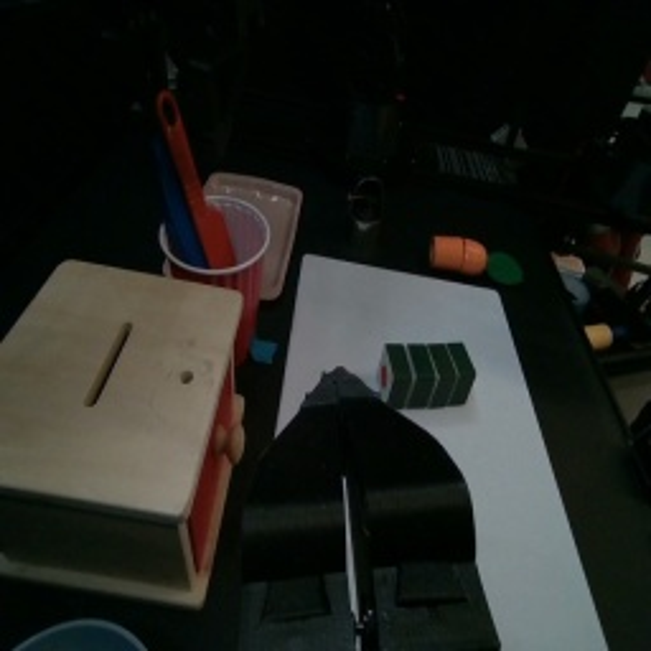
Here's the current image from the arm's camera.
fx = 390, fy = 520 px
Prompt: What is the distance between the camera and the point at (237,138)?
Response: 67.3 cm or so.

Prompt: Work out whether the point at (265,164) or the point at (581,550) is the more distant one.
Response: The point at (265,164) lies farther out.

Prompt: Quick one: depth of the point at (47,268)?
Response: Maybe 43.2 cm.

